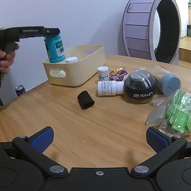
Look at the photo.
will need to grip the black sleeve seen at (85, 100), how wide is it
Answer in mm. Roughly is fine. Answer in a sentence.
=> To grasp the black sleeve seen at (85, 100), the gripper must open about 30 mm.
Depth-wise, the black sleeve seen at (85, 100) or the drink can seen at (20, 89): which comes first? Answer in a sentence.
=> Of the black sleeve seen at (85, 100) and the drink can seen at (20, 89), the camera is closer to the black sleeve.
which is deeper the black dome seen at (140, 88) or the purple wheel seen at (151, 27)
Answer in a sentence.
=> Between the purple wheel seen at (151, 27) and the black dome seen at (140, 88), the one that lies farther from the camera is the purple wheel.
